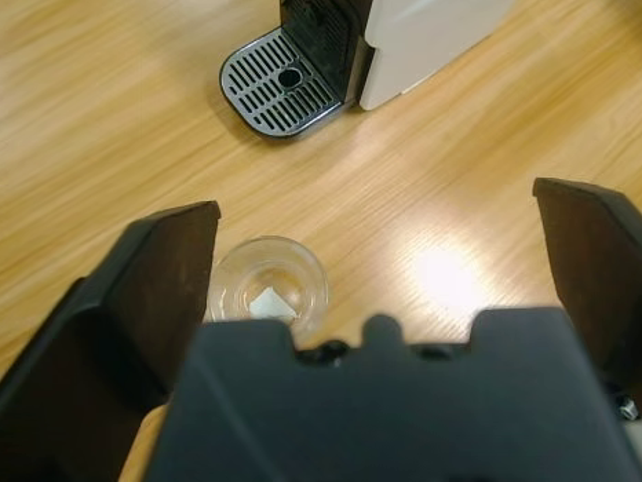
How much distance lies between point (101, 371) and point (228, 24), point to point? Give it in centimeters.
35.8 cm
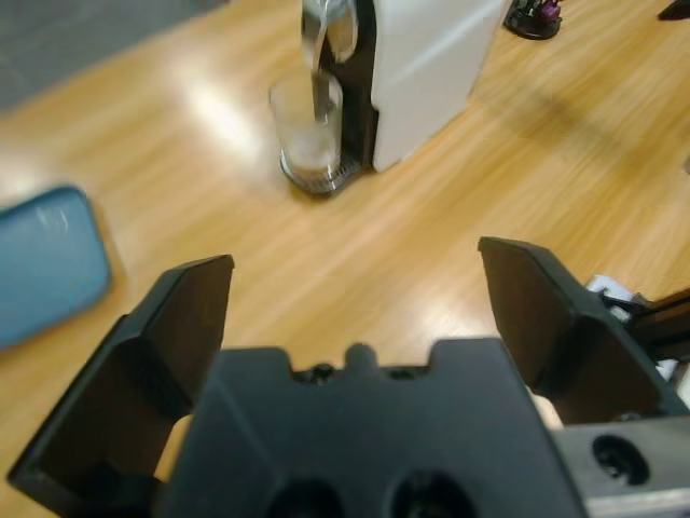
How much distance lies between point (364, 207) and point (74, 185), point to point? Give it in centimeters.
34.5 cm
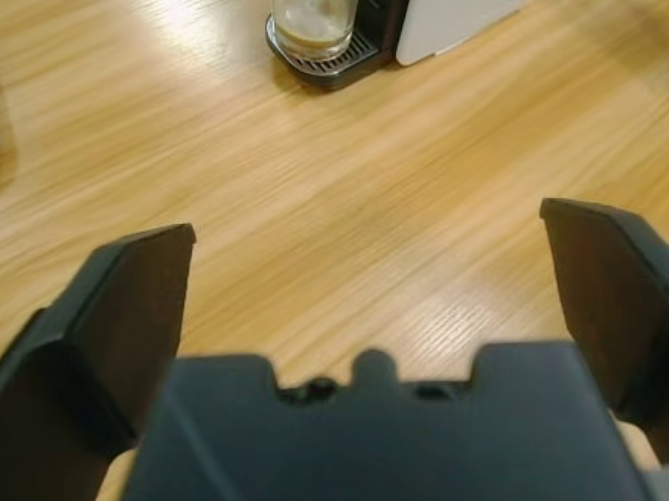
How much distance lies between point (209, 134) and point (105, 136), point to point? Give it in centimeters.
7.6 cm
